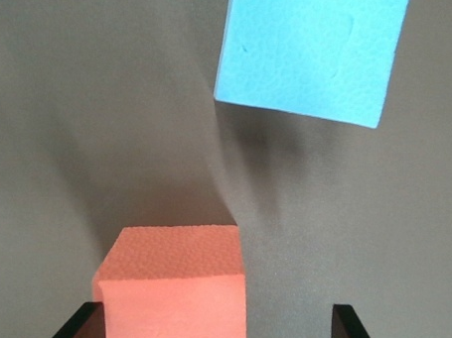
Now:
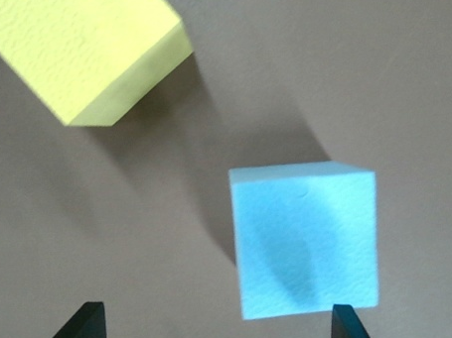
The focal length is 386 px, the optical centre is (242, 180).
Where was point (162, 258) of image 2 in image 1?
[128, 58]
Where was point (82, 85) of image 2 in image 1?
out of view
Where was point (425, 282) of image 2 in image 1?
[415, 171]
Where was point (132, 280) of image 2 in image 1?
[86, 75]
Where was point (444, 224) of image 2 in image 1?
out of view
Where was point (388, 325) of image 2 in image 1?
[363, 209]
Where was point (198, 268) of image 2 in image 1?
[168, 82]
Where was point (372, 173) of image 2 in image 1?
out of view
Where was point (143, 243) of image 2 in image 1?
[109, 32]
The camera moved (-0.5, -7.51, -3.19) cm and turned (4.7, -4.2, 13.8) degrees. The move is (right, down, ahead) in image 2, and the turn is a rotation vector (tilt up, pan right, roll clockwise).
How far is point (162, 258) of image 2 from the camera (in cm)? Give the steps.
Same point in image 1: (128, 58)
Lens distortion: small
Without the rotation = (128, 58) rotated by (-4.7, 4.2, -13.8) degrees = (139, 120)
Parallax in y = 120 − 258 = -138 px
Pixels from centre = 120 − 180 = -60 px
Depth = (focal length × move down − pixels from centre × move ahead) ÷ parallax = (386 × (-7.51) − (-60) × (-3.19)) ÷ (-138) = (-2898.86 − 191.4) ÷ (-138) = -3090.26 ÷ (-138) = 22.4 cm
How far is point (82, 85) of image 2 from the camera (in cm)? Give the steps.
Same point in image 1: out of view, so can't triangulate
Estimated depth ≈ 14.7 cm
